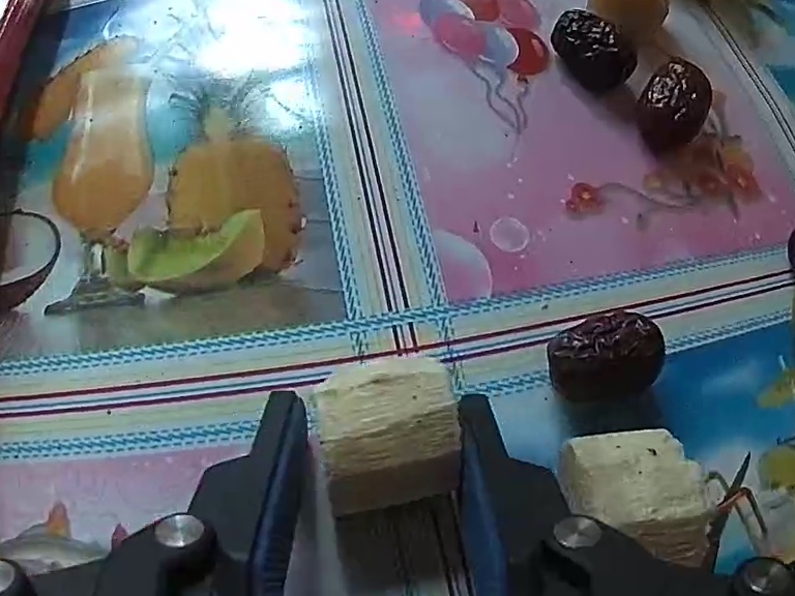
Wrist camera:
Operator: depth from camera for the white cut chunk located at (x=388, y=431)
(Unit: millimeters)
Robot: 105mm
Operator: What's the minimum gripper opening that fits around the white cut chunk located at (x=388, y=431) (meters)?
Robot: 0.024m
